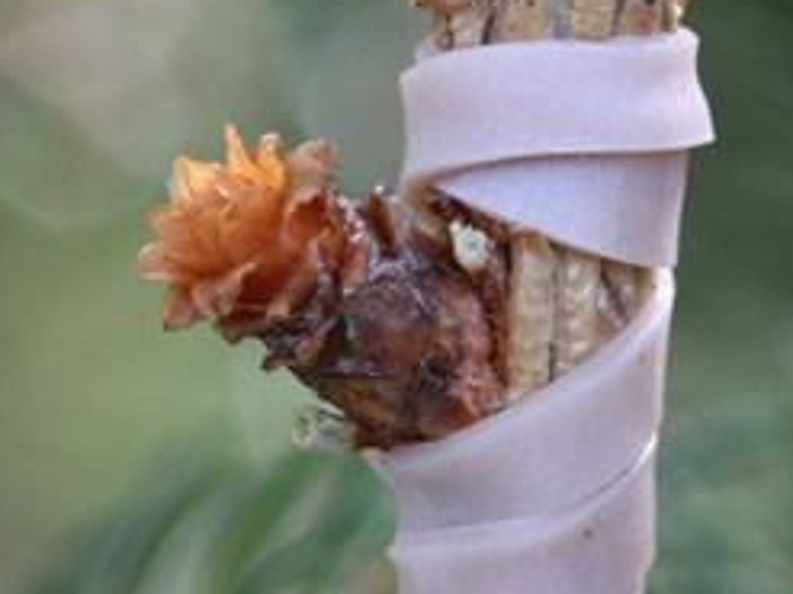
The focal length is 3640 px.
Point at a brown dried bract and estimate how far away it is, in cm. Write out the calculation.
Position in the image: (329, 290)
Edge pixels: (171, 184), (499, 402)
Span in the image = sqrt((499 - 171)^2 + (402 - 184)^2) = 394 px
Physical span ≈ 1.4 cm
Distance from the camera = focal length * physical span / span in the image = 3640 * 1.4 / 394 = 12.9 cm
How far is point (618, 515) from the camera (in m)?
0.129
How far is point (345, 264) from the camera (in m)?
0.127
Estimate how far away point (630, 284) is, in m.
0.129
